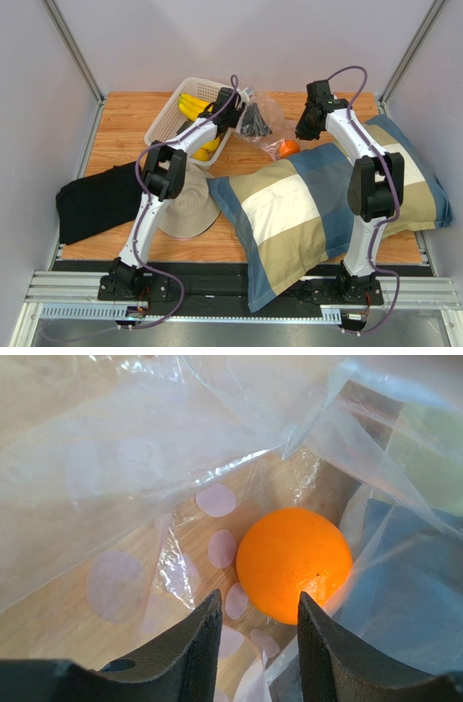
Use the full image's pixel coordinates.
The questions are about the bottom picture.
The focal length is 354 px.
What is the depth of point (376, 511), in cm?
28.8
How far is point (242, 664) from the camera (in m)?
0.26
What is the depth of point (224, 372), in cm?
22.1
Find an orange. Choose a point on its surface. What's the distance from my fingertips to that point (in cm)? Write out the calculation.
Where the fingertips would meet: at (260, 598), depth: about 14.9 cm
Orange: at (294, 563), depth: about 21.4 cm
Ahead = object depth - fingertip depth = 21.4 - 14.9 = 6.5 cm
Right of the fingertips: about 2.1 cm
Down from the fingertips: about -1.3 cm
Total distance = sqrt(ahead^2 + right^2 + down^2) = sqrt(6.5^2 + 2.1^2 + (-1.3)^2) = 7.0 cm
